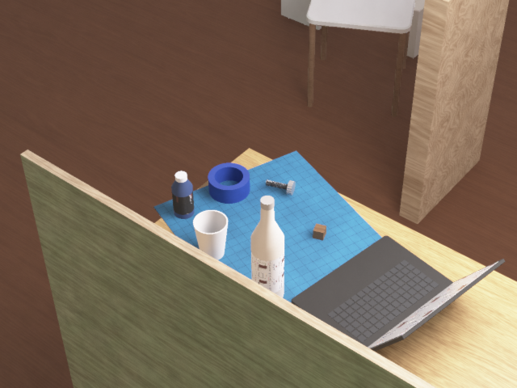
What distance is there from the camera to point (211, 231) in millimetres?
2393

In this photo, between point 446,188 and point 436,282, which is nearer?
point 436,282

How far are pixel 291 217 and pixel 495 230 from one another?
4.897ft

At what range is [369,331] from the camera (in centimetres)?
219.0

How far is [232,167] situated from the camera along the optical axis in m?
2.570

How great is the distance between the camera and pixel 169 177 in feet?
13.067

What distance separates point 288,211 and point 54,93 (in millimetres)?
2236

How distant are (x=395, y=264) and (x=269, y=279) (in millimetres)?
339

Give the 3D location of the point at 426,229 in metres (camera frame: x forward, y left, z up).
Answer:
(3.734, -0.654, -0.140)

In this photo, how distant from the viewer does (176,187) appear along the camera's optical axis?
243.1 cm

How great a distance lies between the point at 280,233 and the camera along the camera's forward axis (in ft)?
7.069

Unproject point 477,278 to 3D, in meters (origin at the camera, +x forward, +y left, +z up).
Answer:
(2.080, -0.474, -0.183)

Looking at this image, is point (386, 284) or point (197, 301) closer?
point (197, 301)

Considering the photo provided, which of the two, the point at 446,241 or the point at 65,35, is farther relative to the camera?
the point at 65,35

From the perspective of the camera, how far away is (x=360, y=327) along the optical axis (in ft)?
7.205

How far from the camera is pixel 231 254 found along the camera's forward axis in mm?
2394

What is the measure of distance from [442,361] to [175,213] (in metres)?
0.784
